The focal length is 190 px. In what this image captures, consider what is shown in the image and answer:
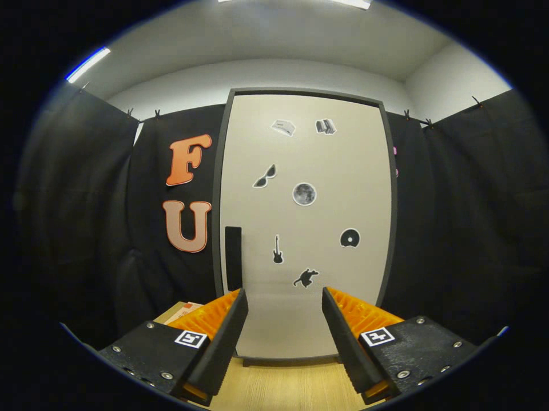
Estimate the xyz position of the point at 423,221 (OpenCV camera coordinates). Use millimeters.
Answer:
(761, 83, 736)

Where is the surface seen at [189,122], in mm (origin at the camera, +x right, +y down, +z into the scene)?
(-471, -528, 863)

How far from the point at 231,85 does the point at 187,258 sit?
137.5 cm

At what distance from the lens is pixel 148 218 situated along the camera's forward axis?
2.854ft

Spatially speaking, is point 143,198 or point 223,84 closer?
point 143,198

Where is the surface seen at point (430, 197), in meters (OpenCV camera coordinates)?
(0.784, -0.056, 0.702)

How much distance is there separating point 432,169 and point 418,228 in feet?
1.213

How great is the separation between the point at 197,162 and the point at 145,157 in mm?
394

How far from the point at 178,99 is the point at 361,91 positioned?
1423mm

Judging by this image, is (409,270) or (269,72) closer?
(409,270)

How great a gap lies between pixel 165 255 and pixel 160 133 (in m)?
0.791

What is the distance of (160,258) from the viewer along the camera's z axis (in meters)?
0.846

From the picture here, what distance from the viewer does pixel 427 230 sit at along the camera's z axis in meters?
0.705

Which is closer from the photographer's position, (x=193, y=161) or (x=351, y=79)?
(x=193, y=161)

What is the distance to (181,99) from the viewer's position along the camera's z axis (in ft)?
3.702

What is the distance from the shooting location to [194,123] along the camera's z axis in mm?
860

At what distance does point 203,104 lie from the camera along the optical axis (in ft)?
3.617

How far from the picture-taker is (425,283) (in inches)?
24.87

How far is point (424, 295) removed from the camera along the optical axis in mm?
609

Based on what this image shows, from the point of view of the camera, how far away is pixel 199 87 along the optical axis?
1130 millimetres

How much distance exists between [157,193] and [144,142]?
41.2 centimetres
